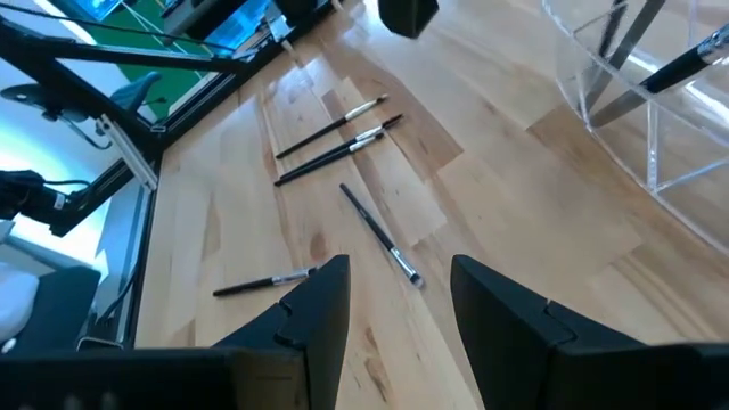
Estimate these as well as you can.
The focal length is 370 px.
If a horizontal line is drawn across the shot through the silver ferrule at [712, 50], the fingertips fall below it.
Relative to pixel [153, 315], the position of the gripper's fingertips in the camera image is higher.
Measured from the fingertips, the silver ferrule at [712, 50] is 187 mm away.
